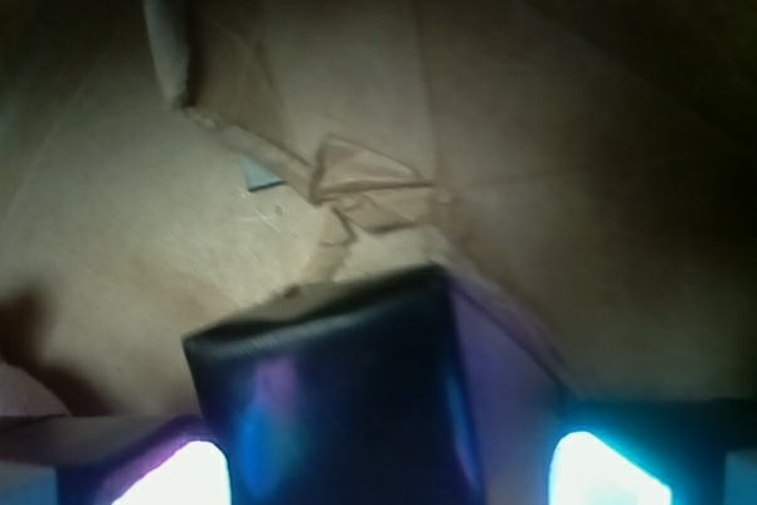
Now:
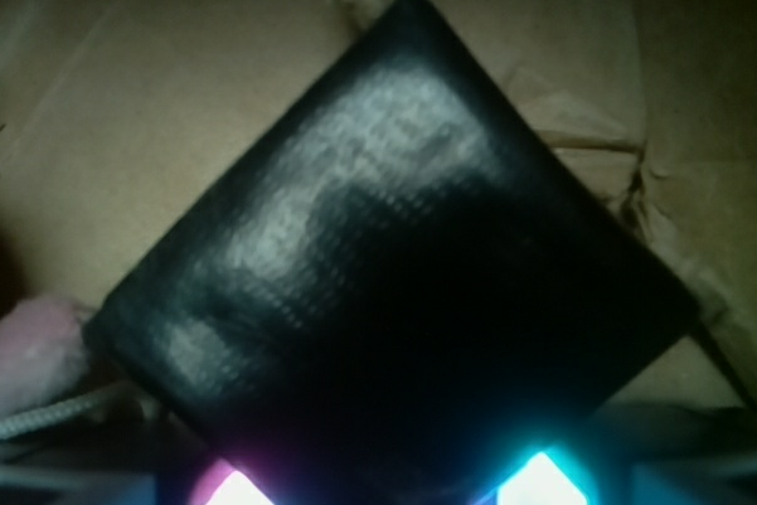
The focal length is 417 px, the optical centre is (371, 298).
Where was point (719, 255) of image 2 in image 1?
[506, 256]
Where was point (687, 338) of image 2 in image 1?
[487, 321]
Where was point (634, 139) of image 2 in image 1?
[427, 178]
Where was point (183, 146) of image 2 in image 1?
[115, 217]
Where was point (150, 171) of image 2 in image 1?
[95, 236]
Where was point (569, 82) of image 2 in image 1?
[376, 141]
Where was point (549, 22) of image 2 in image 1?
[358, 97]
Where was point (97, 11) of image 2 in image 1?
[47, 124]
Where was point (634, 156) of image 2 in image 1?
[428, 188]
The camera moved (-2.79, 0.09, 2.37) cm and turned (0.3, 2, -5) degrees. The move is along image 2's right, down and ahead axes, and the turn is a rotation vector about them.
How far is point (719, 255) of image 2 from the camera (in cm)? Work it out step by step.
Match in image 1: (506, 256)
Lens distortion: too large to triangulate
Depth: about 5.8 cm
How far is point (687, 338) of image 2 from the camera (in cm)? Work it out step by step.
Match in image 1: (487, 321)
Lens distortion: too large to triangulate
Depth: about 6.0 cm
